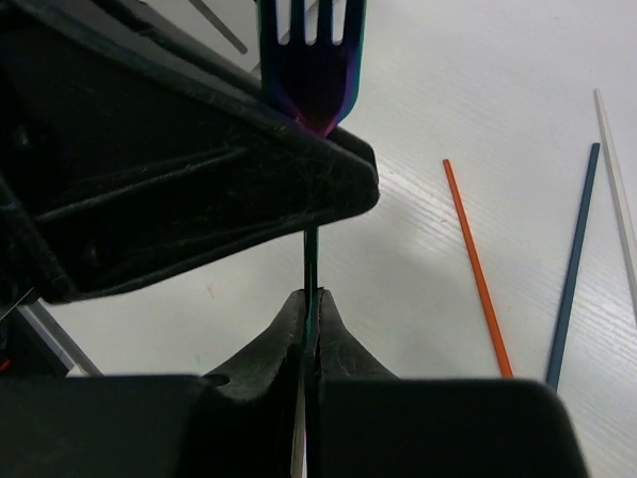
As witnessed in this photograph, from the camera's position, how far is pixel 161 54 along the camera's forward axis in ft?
0.293

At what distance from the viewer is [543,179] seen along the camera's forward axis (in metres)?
0.259

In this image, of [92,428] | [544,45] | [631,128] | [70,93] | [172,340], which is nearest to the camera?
[92,428]

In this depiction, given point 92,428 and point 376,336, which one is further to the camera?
point 376,336

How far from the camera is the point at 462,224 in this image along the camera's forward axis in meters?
0.272

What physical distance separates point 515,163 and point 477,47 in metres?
0.087

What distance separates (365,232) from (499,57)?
0.484ft

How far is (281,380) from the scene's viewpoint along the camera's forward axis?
7.4cm

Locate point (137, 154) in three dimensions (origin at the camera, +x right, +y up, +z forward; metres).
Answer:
(-0.040, 0.019, 0.095)

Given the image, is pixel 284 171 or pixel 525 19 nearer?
pixel 284 171

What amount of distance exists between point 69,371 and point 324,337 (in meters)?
0.370

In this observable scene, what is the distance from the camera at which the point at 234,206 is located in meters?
0.103

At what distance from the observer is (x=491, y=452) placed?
0.097ft

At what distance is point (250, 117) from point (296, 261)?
225 mm

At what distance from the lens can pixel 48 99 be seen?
0.087 meters

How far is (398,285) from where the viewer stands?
28.4cm

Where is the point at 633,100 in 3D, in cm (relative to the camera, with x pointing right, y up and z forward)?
(18.8, 8.3, 24.6)
